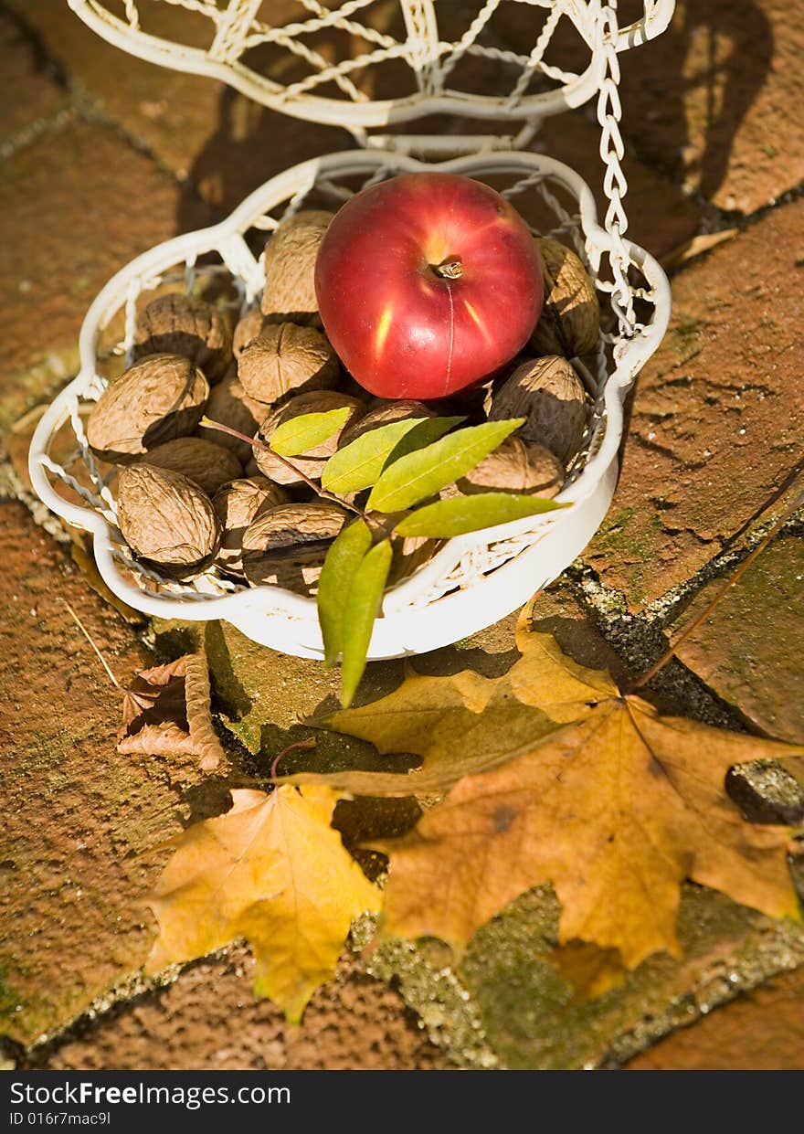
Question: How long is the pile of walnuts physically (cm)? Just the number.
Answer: 18.3

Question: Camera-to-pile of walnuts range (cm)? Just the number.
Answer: 56.0

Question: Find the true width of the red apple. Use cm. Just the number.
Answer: 7.5

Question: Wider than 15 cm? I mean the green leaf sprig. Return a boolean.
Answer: false

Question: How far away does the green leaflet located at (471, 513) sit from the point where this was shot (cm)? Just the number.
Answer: 46.6

